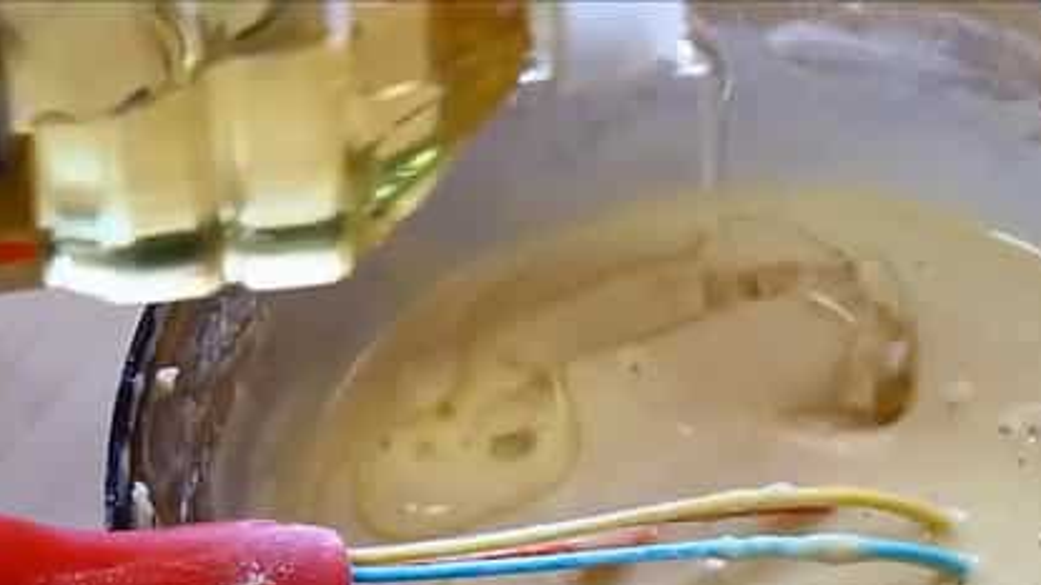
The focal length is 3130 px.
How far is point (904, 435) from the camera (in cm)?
53.7
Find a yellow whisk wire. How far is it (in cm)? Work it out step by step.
Position in the image: (665, 515)
Edge pixels: (349, 551), (946, 510)
Apparent size = √((946 - 349)² + (551 - 510)²) = 598 px
Physical size ≈ 9.8 cm
Depth = focal length × physical size / apparent size = 3130 × 9.8 / 598 = 51.3 cm
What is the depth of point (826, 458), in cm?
53.6
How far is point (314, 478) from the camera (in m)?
0.539
